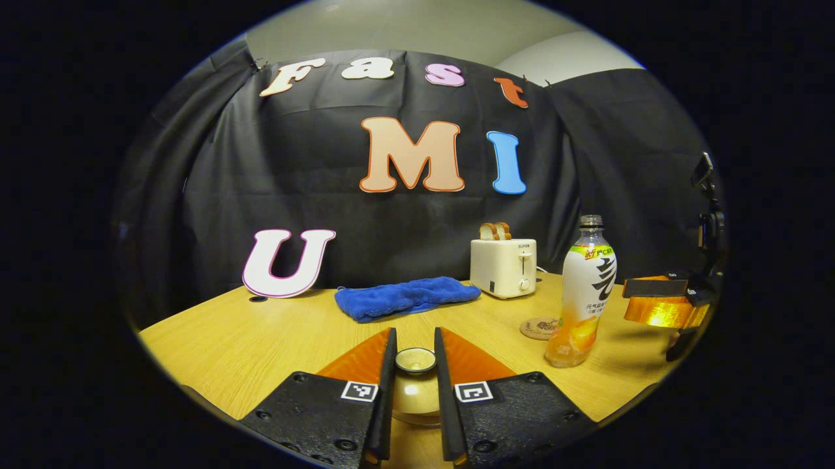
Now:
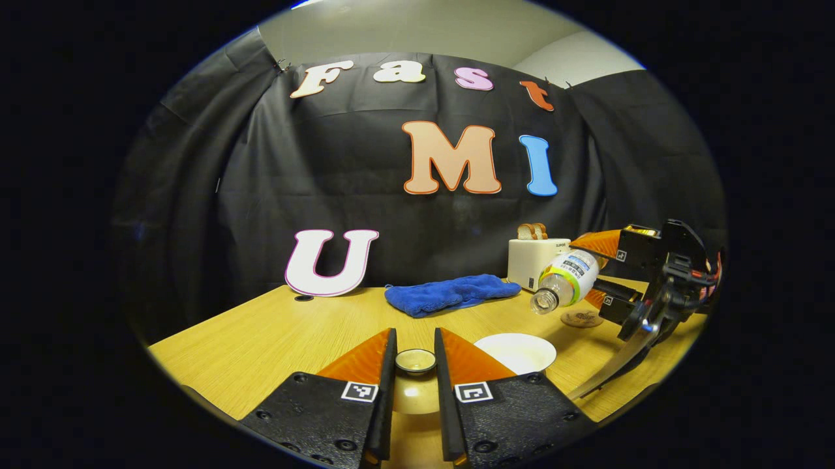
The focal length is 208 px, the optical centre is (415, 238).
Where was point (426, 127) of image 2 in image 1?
[387, 123]
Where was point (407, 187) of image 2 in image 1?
[363, 185]
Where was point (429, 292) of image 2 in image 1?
[375, 296]
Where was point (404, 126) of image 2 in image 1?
[364, 122]
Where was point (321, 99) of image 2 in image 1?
[287, 97]
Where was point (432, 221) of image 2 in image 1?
[390, 220]
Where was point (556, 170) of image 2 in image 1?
[525, 167]
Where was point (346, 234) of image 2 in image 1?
[302, 234]
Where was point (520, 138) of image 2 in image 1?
[488, 134]
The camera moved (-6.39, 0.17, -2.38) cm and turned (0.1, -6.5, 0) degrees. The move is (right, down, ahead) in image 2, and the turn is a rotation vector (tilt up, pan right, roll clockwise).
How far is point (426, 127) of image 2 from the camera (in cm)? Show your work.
Same point in image 1: (387, 123)
Lens distortion: too large to triangulate
Estimated depth ≈ 65.2 cm
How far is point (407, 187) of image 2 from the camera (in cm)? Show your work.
Same point in image 1: (363, 185)
Lens distortion: too large to triangulate
Estimated depth ≈ 66.7 cm
